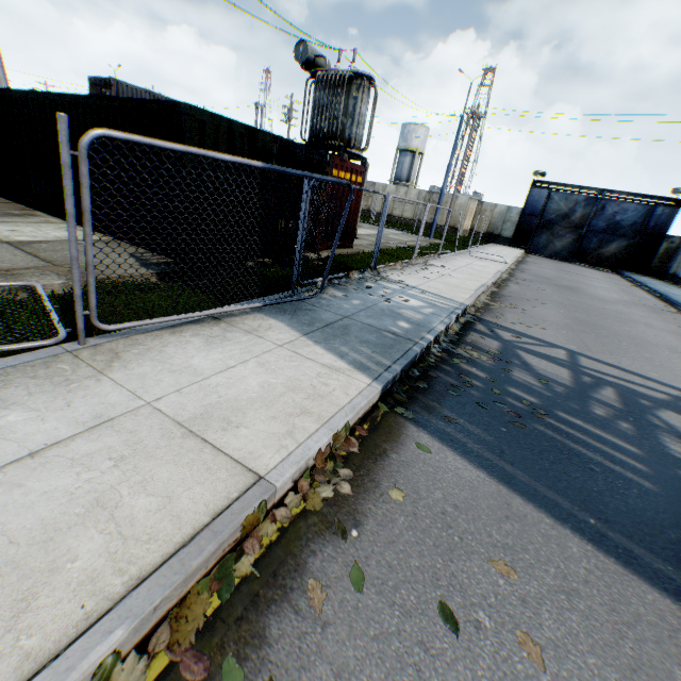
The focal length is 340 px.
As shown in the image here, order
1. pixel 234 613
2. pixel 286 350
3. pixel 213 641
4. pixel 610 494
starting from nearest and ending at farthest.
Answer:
1. pixel 213 641
2. pixel 234 613
3. pixel 610 494
4. pixel 286 350

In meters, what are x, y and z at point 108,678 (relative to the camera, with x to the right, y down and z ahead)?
(-1.04, 1.51, 1.52)

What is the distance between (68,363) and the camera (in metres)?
3.39

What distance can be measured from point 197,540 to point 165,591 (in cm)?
29

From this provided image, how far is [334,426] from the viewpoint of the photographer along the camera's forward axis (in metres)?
3.20

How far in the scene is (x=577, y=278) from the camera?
20.0 metres

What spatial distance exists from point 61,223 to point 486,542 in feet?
37.9

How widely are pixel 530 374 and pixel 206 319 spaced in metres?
5.22

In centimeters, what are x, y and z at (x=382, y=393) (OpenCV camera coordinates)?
(51, 65, 417)

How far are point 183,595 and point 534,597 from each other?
219cm

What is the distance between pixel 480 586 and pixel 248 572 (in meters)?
1.51

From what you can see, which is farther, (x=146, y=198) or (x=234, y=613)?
(x=146, y=198)

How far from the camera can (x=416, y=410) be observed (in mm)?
4062

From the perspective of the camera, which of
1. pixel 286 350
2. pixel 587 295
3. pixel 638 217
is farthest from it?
pixel 638 217

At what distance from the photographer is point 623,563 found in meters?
2.60

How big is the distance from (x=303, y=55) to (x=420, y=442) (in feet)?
56.0

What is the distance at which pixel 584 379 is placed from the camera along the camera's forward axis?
5.86 meters

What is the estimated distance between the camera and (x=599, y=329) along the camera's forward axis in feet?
30.7

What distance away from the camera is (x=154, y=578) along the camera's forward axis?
1786mm

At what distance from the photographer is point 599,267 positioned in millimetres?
31172

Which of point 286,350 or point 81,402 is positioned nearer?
point 81,402

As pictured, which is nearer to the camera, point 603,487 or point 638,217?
point 603,487

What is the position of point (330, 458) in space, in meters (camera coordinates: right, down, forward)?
(-0.09, 1.05, 3.05)
